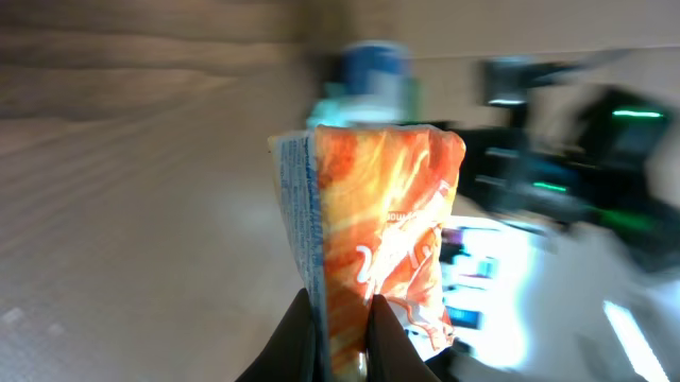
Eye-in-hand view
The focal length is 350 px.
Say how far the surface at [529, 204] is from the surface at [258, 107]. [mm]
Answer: About 250 mm.
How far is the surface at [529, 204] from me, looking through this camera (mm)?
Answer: About 310 mm.
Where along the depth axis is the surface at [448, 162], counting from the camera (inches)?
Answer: About 4.1 in.
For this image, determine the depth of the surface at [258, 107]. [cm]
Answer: About 26.6 cm.
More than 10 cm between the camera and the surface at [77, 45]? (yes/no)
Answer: Yes.
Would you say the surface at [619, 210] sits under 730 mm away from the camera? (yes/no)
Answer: Yes.
